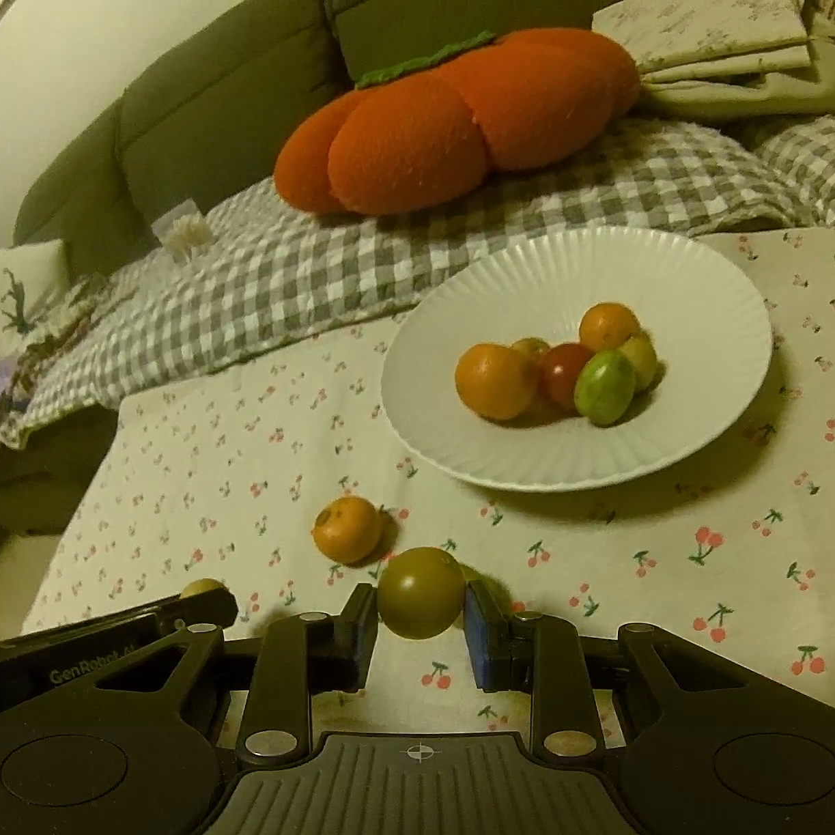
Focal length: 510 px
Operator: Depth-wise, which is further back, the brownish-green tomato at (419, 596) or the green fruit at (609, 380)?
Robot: The green fruit.
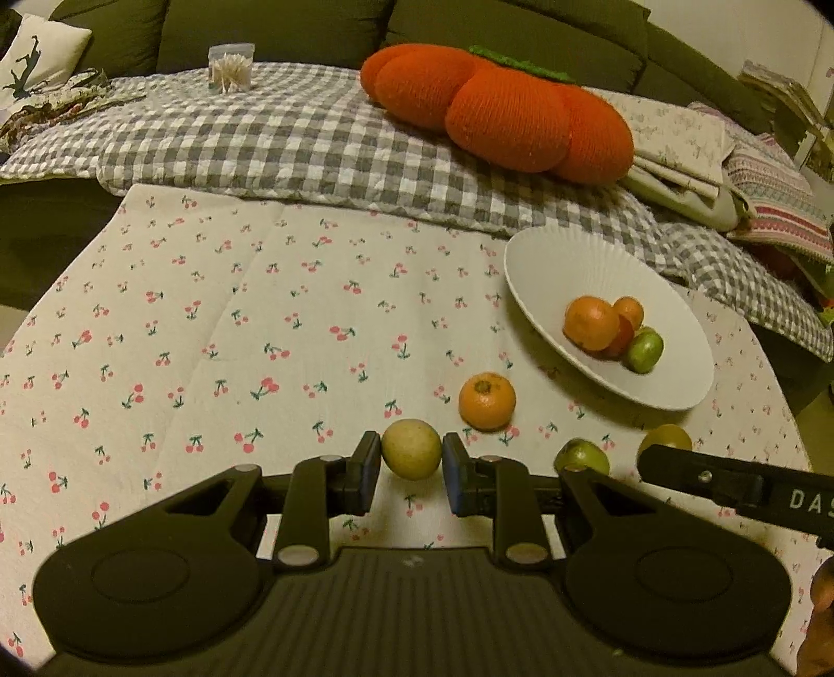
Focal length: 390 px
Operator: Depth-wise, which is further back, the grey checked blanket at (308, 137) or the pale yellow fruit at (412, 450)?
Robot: The grey checked blanket.
